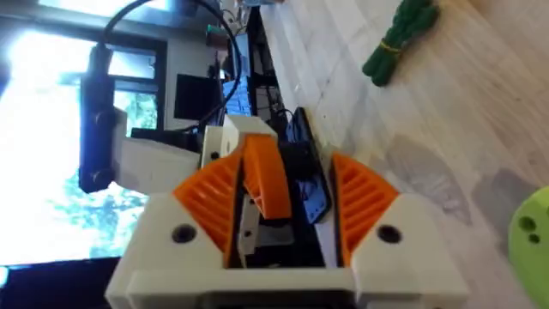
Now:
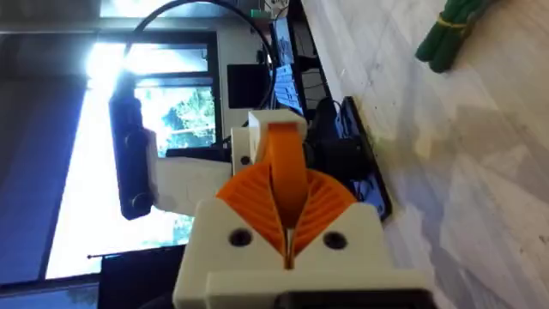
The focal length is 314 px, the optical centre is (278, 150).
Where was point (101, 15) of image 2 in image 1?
[40, 2]
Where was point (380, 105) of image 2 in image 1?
[328, 115]
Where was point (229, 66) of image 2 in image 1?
[179, 75]
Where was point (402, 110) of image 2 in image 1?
[347, 118]
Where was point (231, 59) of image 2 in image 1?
[180, 70]
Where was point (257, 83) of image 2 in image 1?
[206, 97]
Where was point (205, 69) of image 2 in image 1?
[151, 76]
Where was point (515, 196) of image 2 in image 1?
[429, 182]
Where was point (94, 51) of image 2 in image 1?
[26, 38]
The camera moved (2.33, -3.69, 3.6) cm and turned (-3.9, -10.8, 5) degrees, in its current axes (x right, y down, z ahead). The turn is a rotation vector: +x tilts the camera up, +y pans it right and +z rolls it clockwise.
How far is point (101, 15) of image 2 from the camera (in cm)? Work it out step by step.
In image 1: (40, 2)
Lens distortion: small
Corrected for the turn = (40, 2) rotated by (3.9, 10.8, -5) degrees = (106, 12)
Disparity in x = 106 - 101 = 5 px, too small to triangulate
Depth by eye ≈ 292.6 cm
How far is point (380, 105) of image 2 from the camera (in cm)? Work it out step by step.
In image 1: (328, 115)
Lens distortion: small
Corrected for the turn = (328, 115) rotated by (3.9, 10.8, -5) degrees = (388, 84)
Disparity in y = 84 - 105 = -21 px
Pixels from centre = 84 - 150 = -66 px
Depth = (focal length * move down - pixels from centre * move ahead) / disparity = (314 * (-3.69) - (-66) * 3.6) / (-21) = (-1158.66 - (-237.6)) / (-21) = -921.06 / (-21) = 43.9 cm
